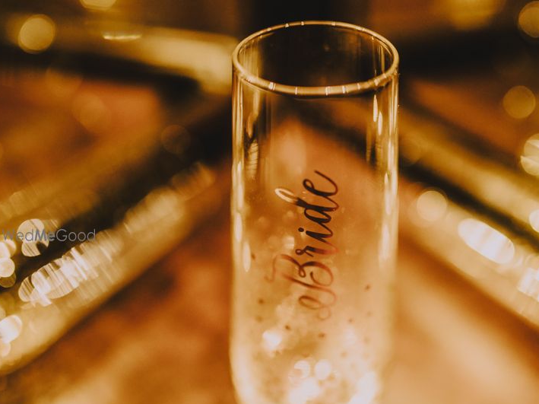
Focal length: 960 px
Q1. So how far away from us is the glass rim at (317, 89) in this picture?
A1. 30.1 centimetres, roughly.

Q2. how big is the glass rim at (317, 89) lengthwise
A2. close to 5.3 centimetres

